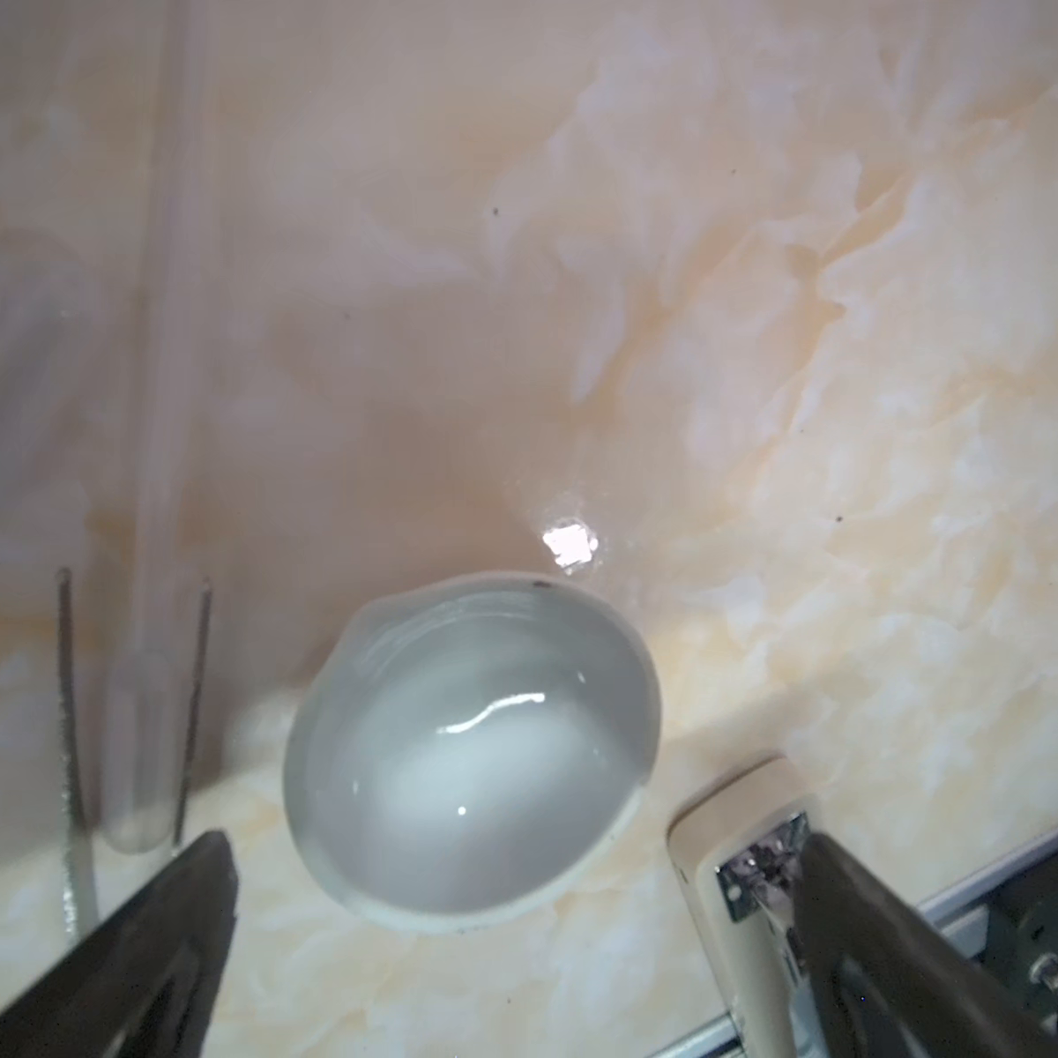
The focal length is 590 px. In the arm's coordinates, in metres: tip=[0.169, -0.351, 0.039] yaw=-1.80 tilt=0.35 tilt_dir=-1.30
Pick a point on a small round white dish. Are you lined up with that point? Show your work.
Small round white dish: at (471, 741)
Going straight down, the gripper lands at: (459, 754)
Error right in the image ≈ 0.002 m
Error up in the image ≈ 0.003 m
Image right, in the arm's axes = (cos(yaw), sin(yaw)) = (cos(-1.80), sin(-1.80)) = (-0.227, -0.974)
Image up, in the arm's axes = (-sin(yaw), cos(yaw)) = (0.974, -0.227)
Move = error right × image right + error up × image up = 0.002 × (-0.227, -0.974) + 0.003 × (0.974, -0.227) = (0.002, -0.003) m
New position = tip + move = (0.169, -0.351) + (0.002, -0.003) = (0.171, -0.354) m
Length of the move = √(0.002² + (-0.003)²) = 0.004 m
Lined up (within 0.02 m)? 0.004 < 0.02, so yes
